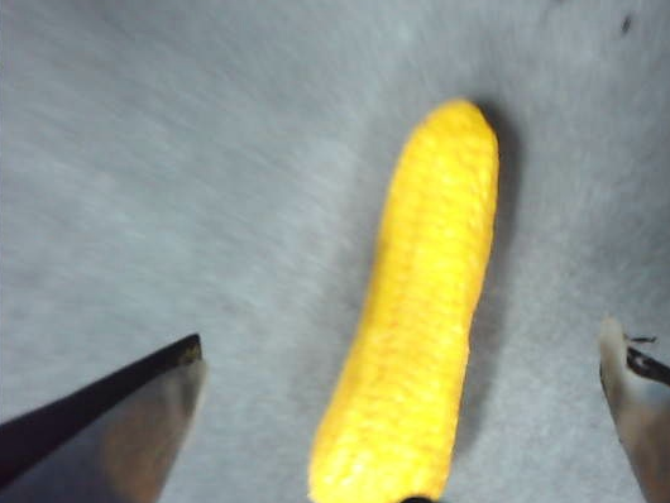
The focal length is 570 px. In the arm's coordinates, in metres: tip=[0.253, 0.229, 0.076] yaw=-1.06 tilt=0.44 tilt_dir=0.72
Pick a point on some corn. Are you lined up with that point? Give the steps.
Corn: at (417, 306)
Going straight down, the gripper lands at: (416, 337)
Error right in the picture ≈ 0.000 m
Error up in the picture ≈ 0.009 m
Picture right, in the arm's axes = (cos(yaw), sin(yaw)) = (cos(-1.06), sin(-1.06)) = (0.489, -0.872)
Picture up, in the arm's axes = (-sin(yaw), cos(yaw)) = (0.872, 0.489)
Move = error right · picture right + error up · picture up = 0.000 · (0.489, -0.872) + 0.009 · (0.872, 0.489) = (0.008, 0.004) m
New position = tip + move = (0.253, 0.229) + (0.008, 0.004) = (0.261, 0.233) m
Length of the move = √(0.008² + 0.004²) = 0.009 m
Lined up (within 0.02 m)? 0.009 < 0.02, so yes
